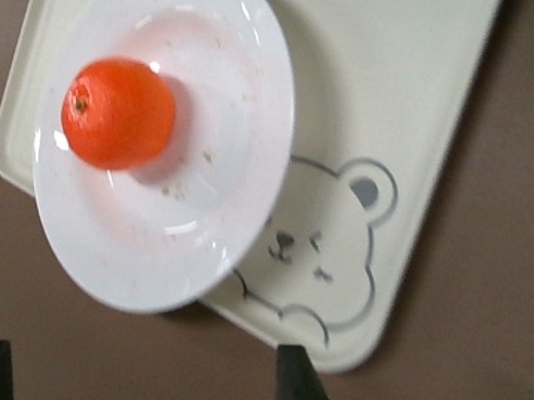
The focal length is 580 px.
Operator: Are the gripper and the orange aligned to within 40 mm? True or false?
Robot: False
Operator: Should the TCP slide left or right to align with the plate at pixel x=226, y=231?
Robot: Right
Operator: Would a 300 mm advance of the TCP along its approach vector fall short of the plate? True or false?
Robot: False
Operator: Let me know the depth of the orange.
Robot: Approx. 349 mm
